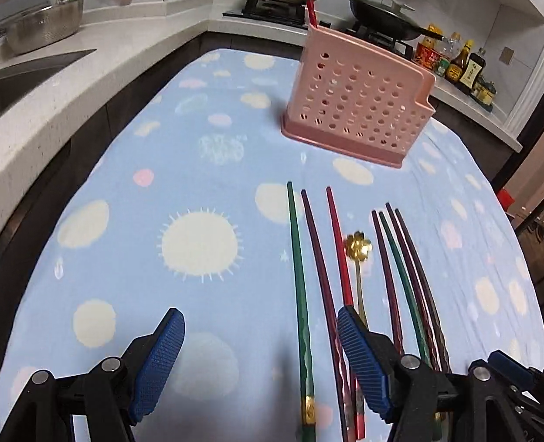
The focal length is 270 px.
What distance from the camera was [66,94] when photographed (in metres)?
0.215

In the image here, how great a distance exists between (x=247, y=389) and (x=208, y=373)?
2.7 cm

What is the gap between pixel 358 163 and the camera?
332 mm

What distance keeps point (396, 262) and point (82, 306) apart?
27.4 cm

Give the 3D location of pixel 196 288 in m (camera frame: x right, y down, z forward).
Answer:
(-0.054, 0.048, 0.183)

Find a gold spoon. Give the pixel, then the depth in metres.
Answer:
(358, 247), 0.230 metres

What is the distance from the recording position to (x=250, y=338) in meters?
0.169

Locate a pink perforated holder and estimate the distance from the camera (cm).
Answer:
(354,99), 28.3 cm

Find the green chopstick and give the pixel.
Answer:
(297,277)

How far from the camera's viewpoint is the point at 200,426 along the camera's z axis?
123 mm

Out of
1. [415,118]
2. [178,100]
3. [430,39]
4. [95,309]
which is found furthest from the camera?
[430,39]

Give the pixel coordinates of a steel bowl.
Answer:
(44, 27)

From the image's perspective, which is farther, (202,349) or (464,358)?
(464,358)

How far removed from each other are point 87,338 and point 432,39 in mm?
1608

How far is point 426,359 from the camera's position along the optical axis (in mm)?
180

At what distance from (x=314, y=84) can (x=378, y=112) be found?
0.085 m

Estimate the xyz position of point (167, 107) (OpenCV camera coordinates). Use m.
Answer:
(-0.139, -0.155, 0.319)

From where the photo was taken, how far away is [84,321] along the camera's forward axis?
0.143 m

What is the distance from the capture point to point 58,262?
16.0 cm

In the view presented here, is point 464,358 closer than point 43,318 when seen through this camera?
No

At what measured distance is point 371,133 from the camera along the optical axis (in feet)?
1.041
